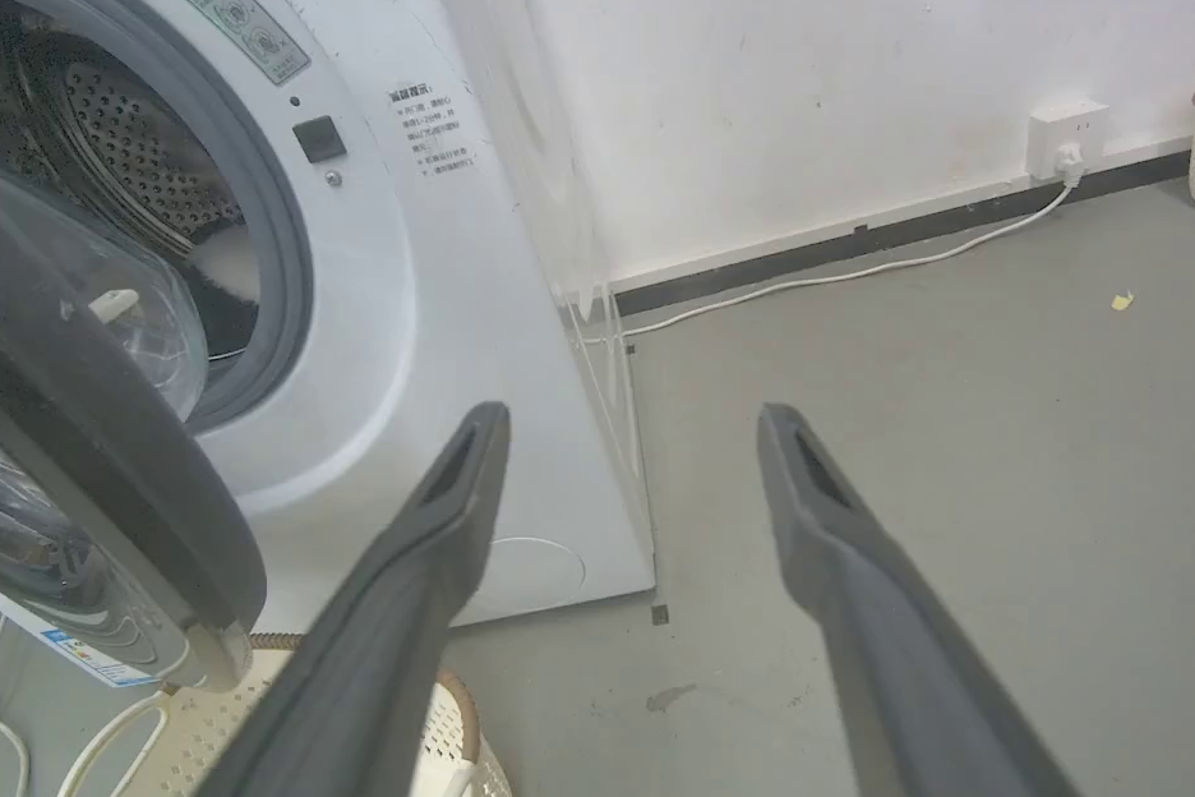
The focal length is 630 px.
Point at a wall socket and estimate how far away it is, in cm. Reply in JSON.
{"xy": [1064, 124], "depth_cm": 85.0}
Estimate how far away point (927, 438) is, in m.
0.683
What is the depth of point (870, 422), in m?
0.726
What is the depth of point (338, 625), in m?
0.069
